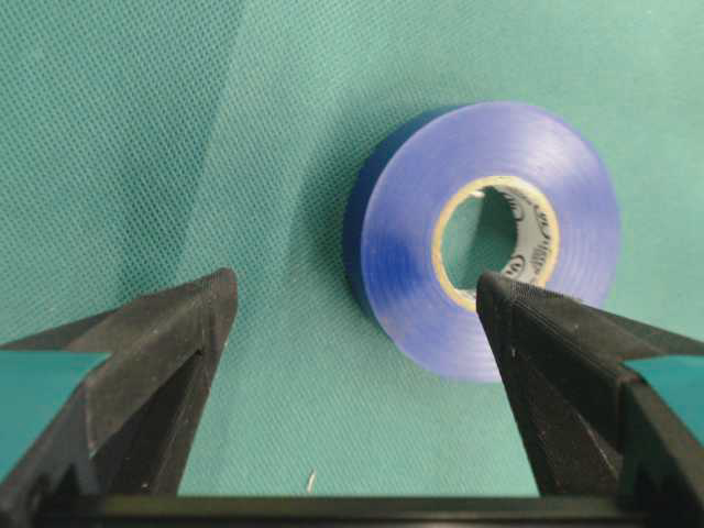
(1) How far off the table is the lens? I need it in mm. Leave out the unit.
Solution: 180
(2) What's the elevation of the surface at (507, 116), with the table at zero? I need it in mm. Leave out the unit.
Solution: 18
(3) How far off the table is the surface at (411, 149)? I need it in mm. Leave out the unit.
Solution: 18
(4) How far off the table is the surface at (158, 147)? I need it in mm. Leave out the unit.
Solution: 0
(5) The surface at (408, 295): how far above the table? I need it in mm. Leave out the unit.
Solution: 18
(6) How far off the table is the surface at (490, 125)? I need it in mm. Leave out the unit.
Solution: 18
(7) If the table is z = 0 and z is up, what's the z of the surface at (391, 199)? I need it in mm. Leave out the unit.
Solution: 17
